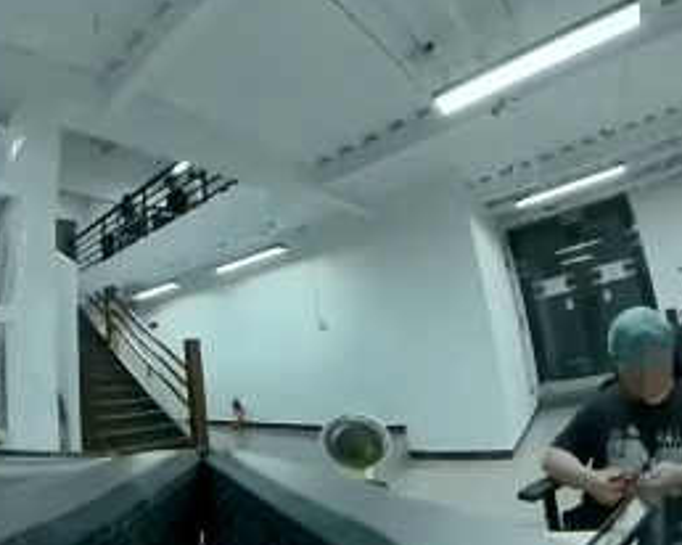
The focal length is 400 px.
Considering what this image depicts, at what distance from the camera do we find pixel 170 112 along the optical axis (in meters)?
2.289

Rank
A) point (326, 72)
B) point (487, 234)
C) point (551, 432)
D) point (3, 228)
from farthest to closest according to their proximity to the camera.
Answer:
point (487, 234), point (551, 432), point (326, 72), point (3, 228)

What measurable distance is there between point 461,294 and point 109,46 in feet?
12.100

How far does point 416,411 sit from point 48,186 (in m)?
3.924

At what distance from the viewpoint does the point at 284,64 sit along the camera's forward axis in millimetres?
2217

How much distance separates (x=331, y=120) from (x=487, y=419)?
3.072m

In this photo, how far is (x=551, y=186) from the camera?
4211 mm

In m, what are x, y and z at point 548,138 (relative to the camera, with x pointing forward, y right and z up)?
(3.917, 2.109, 1.275)

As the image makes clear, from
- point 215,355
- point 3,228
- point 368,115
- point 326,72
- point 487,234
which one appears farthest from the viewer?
point 215,355

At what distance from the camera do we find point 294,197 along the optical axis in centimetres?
358.0

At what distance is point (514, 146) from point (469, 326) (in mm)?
1808

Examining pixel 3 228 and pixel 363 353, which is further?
pixel 363 353

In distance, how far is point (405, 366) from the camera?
4319mm

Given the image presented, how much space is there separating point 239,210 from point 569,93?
330.7 cm

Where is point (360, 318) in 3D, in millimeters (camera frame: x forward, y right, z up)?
(4628, 231, -520)

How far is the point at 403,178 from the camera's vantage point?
14.017 ft

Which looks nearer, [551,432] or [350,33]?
[350,33]

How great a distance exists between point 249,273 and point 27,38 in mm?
4251

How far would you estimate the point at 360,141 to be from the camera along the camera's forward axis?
10.880 feet

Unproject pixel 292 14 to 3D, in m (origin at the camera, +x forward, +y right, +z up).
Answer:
(1.850, -0.184, 1.325)

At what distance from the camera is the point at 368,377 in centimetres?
450.5

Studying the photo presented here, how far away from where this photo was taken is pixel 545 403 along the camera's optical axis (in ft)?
18.383

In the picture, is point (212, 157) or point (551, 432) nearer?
point (212, 157)
